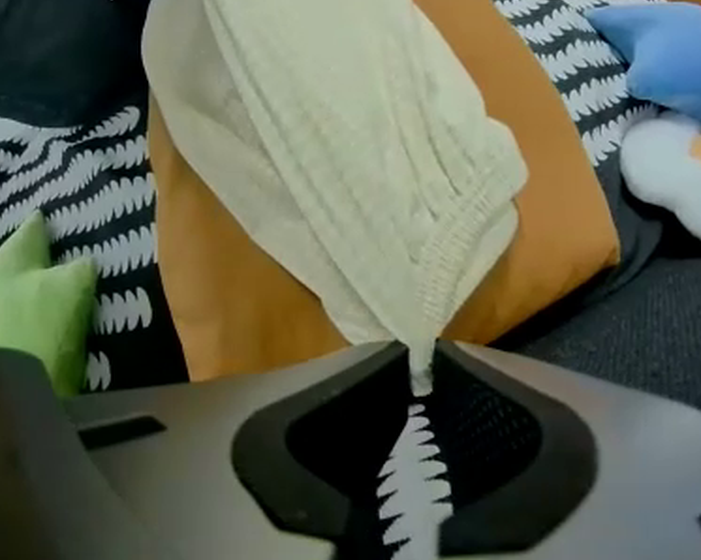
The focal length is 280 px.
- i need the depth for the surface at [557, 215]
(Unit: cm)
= 18.7
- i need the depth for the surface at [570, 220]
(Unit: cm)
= 18.8
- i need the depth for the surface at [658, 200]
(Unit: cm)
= 20.1
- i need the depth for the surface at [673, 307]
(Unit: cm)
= 15.2
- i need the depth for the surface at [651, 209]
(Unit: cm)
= 22.2
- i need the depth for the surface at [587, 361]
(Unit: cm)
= 18.0
